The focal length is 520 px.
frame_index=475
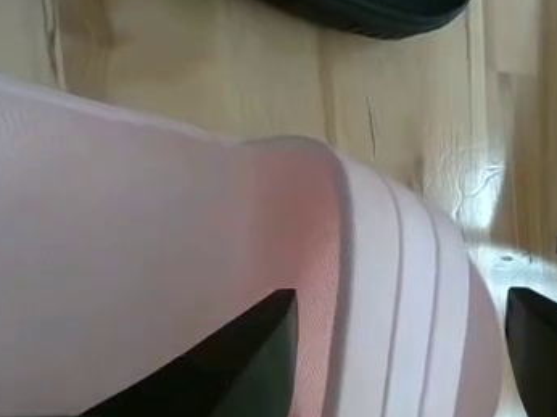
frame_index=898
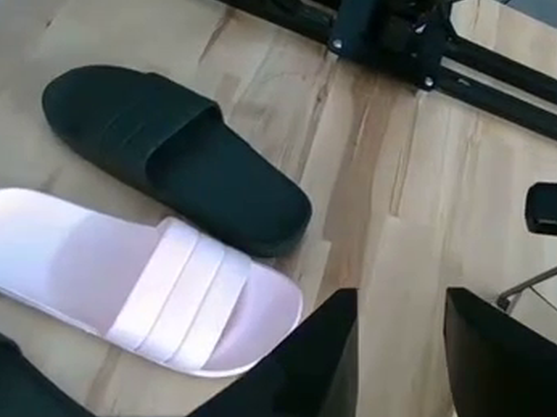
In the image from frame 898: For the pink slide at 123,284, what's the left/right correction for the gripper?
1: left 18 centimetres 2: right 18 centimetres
1
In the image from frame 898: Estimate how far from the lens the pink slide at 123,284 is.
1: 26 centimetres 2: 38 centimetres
2
